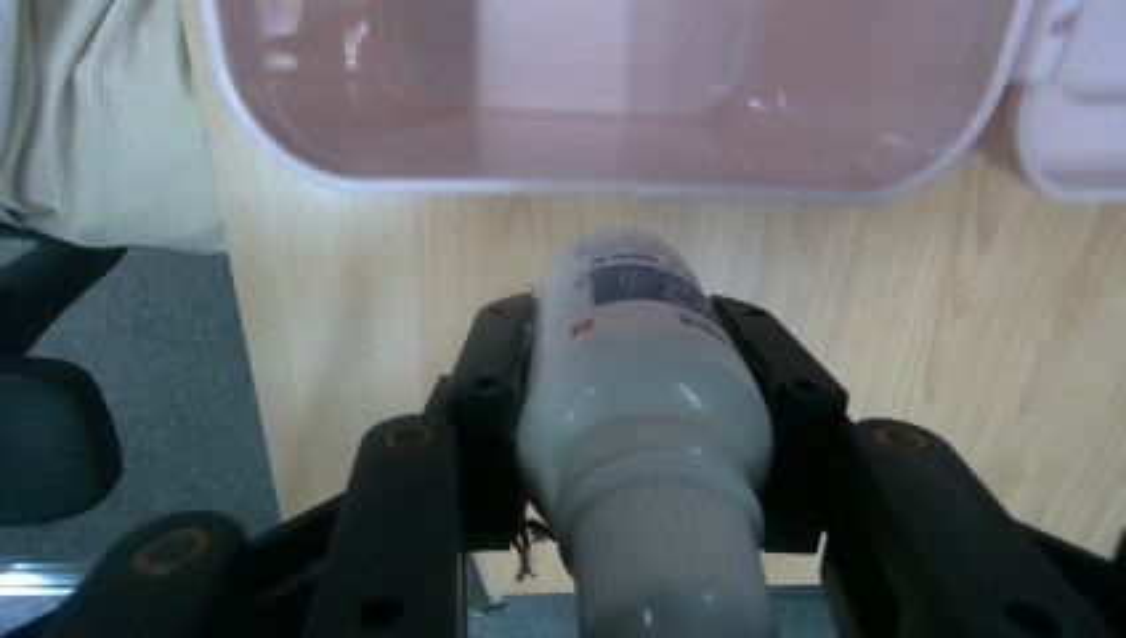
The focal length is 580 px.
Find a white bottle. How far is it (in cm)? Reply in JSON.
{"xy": [643, 434], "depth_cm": 6.6}
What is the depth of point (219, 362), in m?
0.894
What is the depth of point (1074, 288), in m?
0.288
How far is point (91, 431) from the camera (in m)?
0.272
